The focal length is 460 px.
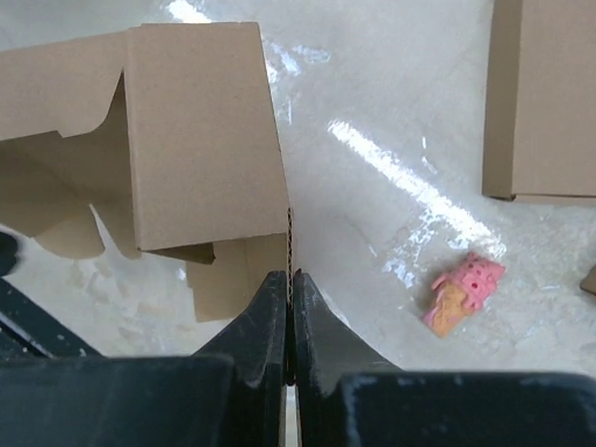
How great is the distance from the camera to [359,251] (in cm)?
39.0

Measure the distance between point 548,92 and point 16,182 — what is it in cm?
33.6

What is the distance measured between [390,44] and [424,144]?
8.6cm

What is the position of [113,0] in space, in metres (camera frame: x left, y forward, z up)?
(0.158, 0.386, 0.191)

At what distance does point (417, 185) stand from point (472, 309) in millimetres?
108

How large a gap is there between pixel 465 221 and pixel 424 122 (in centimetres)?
8.9

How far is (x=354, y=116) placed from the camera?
0.379 m

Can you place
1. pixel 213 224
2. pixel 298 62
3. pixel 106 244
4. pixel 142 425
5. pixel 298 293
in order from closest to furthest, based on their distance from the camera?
pixel 142 425
pixel 298 293
pixel 213 224
pixel 298 62
pixel 106 244

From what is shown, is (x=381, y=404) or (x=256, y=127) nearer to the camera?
(x=381, y=404)

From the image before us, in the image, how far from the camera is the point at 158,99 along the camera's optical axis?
6.38 inches

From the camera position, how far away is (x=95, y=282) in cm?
41.2

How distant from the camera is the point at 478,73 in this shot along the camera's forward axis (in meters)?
0.368

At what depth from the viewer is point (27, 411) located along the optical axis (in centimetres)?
3.1

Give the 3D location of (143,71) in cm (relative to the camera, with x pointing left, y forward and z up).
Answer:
(5.6, 16.4, 5.5)

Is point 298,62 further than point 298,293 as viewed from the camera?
Yes

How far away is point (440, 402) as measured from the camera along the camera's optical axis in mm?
32

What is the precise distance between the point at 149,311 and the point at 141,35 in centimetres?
29.6

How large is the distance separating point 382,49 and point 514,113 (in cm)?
11.7

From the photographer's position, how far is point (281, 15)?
376 mm

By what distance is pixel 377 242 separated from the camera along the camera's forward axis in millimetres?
388

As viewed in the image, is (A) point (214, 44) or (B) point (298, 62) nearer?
(A) point (214, 44)

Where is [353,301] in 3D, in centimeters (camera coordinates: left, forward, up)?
(-4.8, 39.5, -6.7)

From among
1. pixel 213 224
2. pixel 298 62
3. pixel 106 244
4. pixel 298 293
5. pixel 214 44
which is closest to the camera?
pixel 298 293
